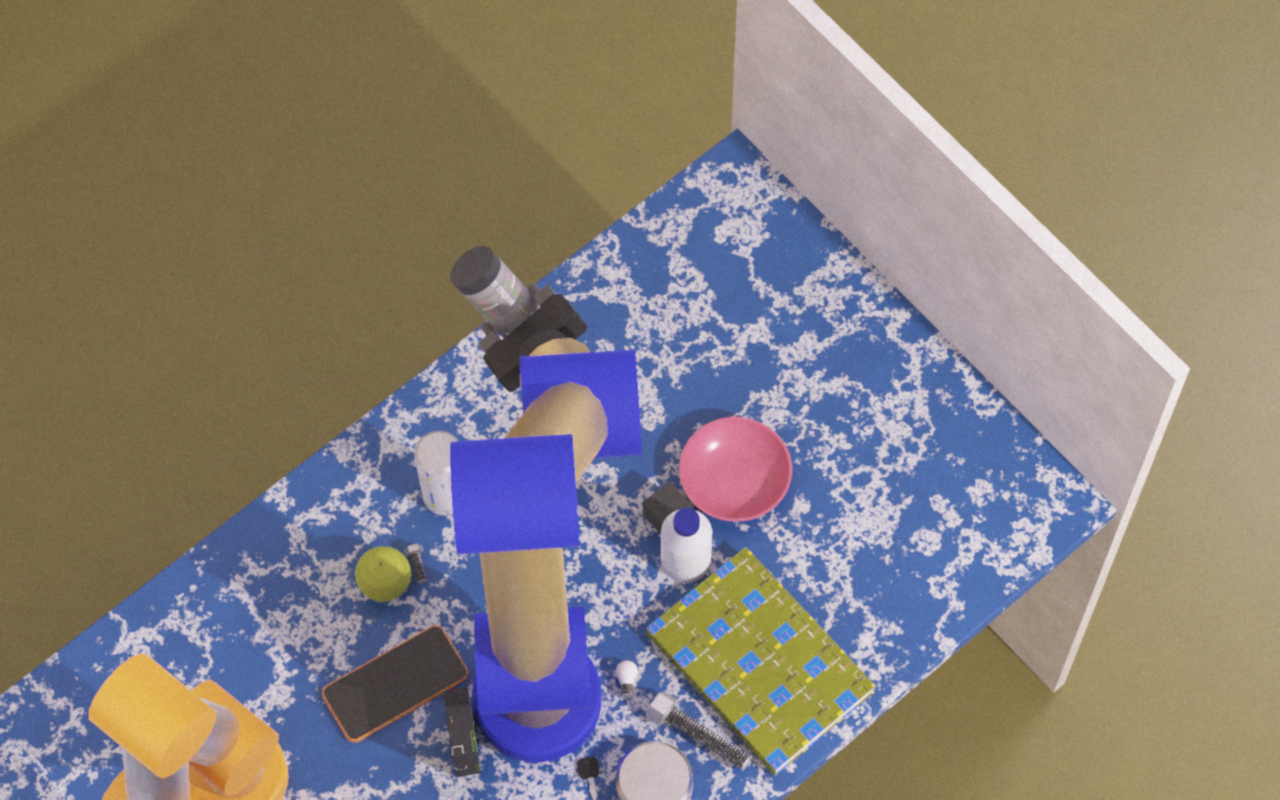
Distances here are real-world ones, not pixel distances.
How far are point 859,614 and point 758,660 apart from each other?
0.134 m

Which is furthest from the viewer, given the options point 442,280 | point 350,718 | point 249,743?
point 442,280

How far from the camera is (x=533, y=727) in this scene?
330.4 cm

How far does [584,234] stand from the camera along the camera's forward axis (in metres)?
4.327

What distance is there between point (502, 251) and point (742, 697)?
46.12 inches

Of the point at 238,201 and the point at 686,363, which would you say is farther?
the point at 238,201

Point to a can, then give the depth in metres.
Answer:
(435, 471), 3.323 metres

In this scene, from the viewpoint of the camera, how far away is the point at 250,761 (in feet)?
10.361

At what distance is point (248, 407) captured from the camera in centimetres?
422.2

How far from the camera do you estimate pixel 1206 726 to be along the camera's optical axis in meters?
4.026

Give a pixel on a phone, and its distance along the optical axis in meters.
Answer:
[395,683], 3.355 meters

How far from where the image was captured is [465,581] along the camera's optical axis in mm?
3412

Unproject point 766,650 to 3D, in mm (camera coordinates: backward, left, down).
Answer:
(-3351, -142, 281)

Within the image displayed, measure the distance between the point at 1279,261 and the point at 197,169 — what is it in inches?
62.12

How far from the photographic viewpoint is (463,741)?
3246 mm

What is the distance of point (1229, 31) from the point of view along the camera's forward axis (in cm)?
445.5

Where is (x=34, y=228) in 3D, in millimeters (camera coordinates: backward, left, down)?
(-4337, 880, -249)

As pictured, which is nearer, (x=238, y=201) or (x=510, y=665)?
(x=510, y=665)

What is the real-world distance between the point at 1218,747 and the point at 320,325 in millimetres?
1386
